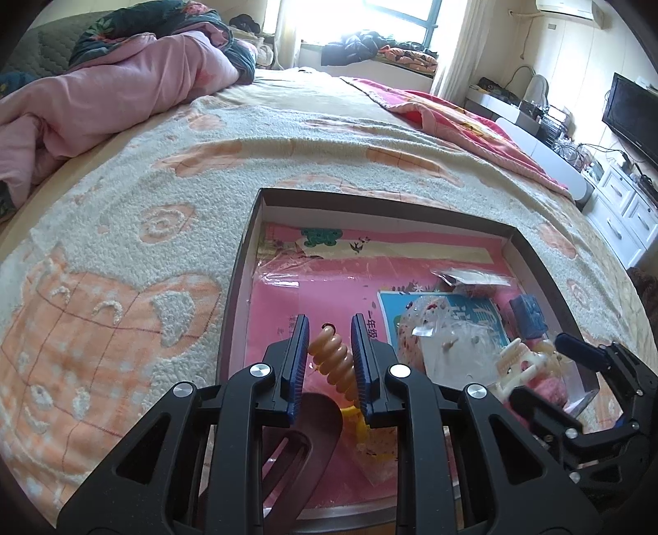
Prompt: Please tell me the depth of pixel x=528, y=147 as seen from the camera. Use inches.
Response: About 52.7 inches.

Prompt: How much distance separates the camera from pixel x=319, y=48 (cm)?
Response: That's 179.4 centimeters.

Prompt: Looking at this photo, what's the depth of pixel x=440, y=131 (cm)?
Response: About 51.4 centimeters from the camera.

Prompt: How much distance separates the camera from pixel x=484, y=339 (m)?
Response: That's 0.125 meters.

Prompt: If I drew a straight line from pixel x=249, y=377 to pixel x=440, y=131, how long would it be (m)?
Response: Roughly 0.641 meters.

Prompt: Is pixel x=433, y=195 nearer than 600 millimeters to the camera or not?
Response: yep

